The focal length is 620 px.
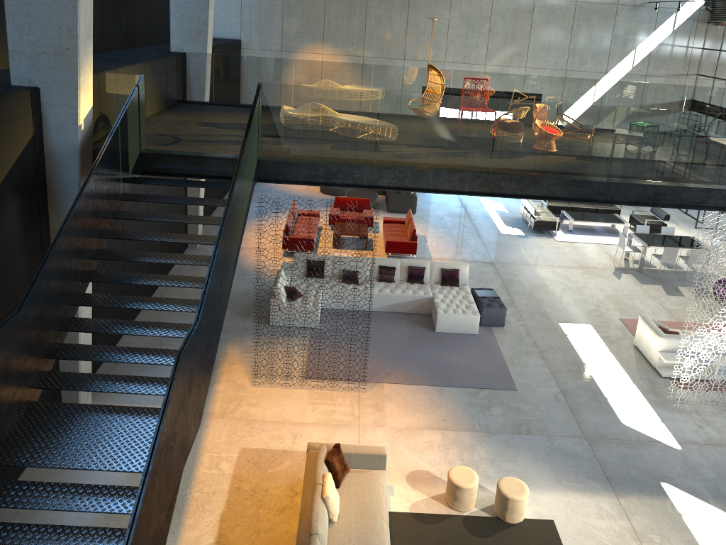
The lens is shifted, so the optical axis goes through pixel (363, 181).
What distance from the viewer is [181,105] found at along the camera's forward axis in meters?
13.7

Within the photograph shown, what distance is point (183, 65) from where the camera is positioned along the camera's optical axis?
2814 cm

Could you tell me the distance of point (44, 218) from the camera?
8.21 meters

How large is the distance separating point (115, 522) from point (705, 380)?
9.26 meters

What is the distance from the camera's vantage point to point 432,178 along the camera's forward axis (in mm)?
9387

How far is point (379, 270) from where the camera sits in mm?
13554

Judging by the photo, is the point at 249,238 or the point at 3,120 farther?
the point at 249,238

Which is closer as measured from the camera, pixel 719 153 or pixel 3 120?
pixel 3 120

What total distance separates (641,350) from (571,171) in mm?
3894

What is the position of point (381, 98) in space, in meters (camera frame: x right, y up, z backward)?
(0.79, 3.50, -26.15)

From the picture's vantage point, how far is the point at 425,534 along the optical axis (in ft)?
24.7

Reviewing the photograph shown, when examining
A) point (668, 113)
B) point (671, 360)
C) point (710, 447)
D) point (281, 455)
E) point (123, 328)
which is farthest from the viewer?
point (668, 113)

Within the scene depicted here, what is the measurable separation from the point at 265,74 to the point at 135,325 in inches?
948

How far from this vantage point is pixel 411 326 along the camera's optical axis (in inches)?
493

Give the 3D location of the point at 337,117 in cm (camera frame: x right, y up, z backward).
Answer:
(-68, 172, -1674)

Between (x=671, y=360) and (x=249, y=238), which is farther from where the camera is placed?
(x=249, y=238)

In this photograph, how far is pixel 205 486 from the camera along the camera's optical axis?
8.05m

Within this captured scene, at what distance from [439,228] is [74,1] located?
12864 mm

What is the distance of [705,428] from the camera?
993cm

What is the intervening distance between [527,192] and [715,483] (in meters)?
4.80

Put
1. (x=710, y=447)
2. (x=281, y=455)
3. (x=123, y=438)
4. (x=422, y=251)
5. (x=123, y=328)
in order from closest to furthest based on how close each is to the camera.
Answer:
(x=123, y=438) → (x=123, y=328) → (x=281, y=455) → (x=710, y=447) → (x=422, y=251)

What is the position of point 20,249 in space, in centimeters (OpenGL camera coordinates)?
(-422, -84, -767)

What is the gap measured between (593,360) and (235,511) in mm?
7214
